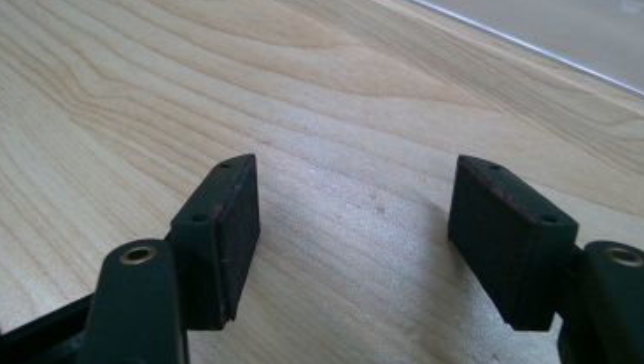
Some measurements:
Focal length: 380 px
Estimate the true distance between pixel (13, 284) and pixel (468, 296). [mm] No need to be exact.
Roughly 128mm.
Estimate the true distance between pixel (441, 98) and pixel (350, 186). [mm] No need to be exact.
Roughly 49mm.
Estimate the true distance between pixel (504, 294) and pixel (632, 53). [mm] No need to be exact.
Roughly 108mm.
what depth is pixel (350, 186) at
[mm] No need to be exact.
Roughly 120mm.
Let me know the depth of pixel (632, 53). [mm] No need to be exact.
Roughly 125mm.
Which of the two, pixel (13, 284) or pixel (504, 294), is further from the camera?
Pixel (13, 284).
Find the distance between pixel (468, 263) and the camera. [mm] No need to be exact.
Roughly 98mm.
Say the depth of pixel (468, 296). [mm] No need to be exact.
Roughly 105mm.
